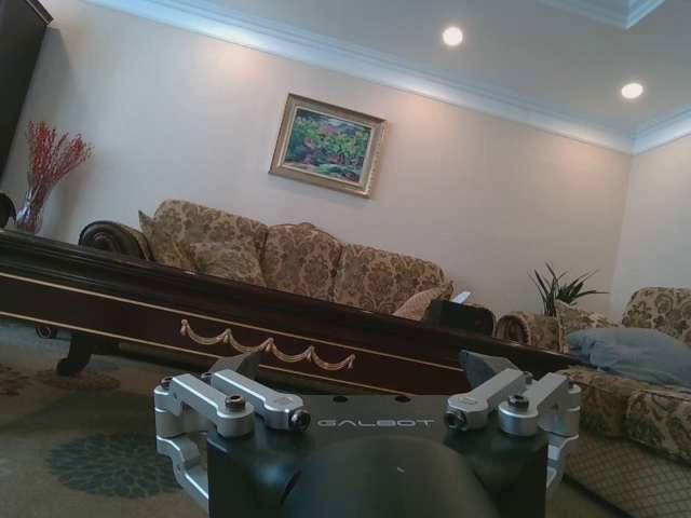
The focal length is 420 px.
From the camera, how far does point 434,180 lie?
3.52m

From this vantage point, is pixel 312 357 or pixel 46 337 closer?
pixel 312 357

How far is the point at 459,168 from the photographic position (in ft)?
11.69

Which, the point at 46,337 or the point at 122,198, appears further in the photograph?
the point at 122,198

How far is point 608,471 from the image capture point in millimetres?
1499

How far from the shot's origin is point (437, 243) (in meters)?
3.49

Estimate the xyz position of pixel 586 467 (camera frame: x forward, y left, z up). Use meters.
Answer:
(1.589, -0.926, -0.781)

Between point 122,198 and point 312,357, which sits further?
point 122,198

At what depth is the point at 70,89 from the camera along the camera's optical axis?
3.15 meters

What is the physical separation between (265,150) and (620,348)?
268.9 centimetres

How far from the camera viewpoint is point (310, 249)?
302.9 cm

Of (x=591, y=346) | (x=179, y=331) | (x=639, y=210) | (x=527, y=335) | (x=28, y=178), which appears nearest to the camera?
(x=179, y=331)

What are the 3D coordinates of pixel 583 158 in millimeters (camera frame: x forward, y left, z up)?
(3736, -2144, 930)

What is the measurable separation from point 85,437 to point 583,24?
343.8 cm

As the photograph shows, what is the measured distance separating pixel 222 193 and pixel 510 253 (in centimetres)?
240.3

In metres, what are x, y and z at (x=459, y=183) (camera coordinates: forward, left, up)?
(3.551, -0.982, 0.660)

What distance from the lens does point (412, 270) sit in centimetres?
309.2

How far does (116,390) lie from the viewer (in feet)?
5.43

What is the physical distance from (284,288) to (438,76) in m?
2.26

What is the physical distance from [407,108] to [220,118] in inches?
60.22

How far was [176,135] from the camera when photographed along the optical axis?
324.9 cm

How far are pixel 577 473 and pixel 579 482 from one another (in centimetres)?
6.1

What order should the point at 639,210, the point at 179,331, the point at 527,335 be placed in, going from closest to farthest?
the point at 179,331, the point at 527,335, the point at 639,210
